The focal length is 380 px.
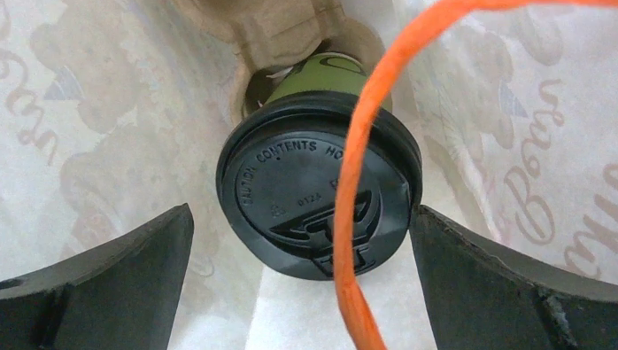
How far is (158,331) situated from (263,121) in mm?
83

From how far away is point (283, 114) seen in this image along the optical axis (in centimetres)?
15.2

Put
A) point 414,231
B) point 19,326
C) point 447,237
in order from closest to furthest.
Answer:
point 19,326 < point 447,237 < point 414,231

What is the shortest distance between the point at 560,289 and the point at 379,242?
0.10m

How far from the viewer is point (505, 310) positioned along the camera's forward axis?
0.262 feet

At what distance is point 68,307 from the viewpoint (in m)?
0.07

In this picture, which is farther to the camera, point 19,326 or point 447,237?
point 447,237

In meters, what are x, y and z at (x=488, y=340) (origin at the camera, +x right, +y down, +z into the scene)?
(0.041, 0.038, 0.087)

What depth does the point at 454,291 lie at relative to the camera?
106 millimetres

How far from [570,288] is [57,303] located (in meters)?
0.09

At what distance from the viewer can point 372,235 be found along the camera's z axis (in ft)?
0.53

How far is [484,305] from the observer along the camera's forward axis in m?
0.09

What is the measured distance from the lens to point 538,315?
0.225 ft

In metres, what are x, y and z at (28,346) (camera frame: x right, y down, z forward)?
(-0.045, 0.027, 0.061)

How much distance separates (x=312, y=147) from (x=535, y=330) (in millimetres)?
95

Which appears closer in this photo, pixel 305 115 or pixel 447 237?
pixel 447 237

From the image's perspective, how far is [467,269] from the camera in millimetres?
97

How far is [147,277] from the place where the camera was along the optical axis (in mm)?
105

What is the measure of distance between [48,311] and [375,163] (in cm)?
11.1

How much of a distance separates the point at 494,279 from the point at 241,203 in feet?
0.34

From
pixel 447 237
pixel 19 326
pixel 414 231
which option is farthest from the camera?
pixel 414 231

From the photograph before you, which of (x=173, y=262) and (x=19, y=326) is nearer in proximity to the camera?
(x=19, y=326)

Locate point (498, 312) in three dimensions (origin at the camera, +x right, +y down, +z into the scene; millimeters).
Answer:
(41, 29, 82)
